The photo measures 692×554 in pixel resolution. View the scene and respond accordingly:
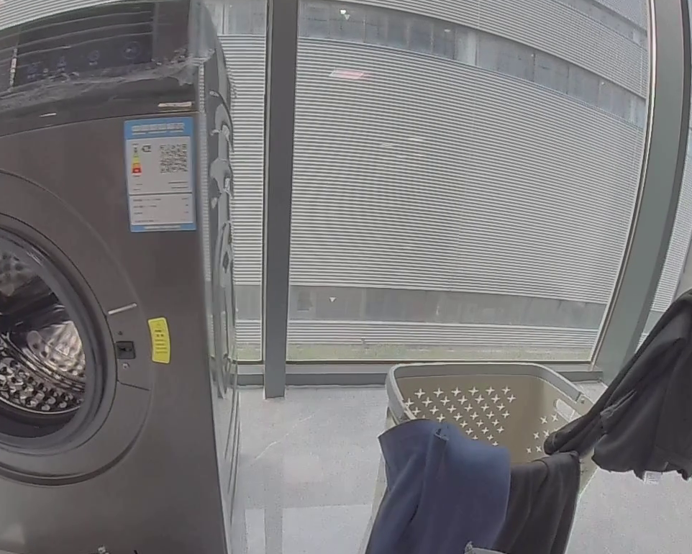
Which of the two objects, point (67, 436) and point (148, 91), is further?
point (67, 436)

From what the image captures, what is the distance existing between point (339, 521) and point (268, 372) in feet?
1.783

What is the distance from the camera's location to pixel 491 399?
2.425ft

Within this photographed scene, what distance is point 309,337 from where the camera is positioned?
1.301 meters

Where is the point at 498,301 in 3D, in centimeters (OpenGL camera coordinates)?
(59.5, -7.8, -143.7)

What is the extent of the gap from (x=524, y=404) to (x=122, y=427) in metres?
0.767

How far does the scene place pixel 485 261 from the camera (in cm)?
137.7

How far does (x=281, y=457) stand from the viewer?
2.866 feet

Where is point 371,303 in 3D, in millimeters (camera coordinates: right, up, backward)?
(90, -89, -1321)

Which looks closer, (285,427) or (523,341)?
(285,427)

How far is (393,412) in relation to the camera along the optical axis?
22.41 inches

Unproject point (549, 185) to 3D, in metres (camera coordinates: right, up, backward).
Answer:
(0.754, 0.361, -1.355)

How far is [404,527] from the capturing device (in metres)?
0.415

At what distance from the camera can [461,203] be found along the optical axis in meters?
1.302

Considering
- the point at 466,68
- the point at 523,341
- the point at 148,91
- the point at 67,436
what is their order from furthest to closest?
the point at 523,341
the point at 466,68
the point at 67,436
the point at 148,91

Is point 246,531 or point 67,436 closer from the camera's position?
point 67,436

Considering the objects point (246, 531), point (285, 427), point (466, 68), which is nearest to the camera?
point (246, 531)

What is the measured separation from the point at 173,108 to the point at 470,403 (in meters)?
0.712

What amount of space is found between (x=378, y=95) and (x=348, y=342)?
82.6cm

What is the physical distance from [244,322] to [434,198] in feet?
2.452

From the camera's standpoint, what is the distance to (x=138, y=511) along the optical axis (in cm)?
43.2

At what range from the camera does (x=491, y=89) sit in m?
1.216

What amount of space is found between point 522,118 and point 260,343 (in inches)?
47.17
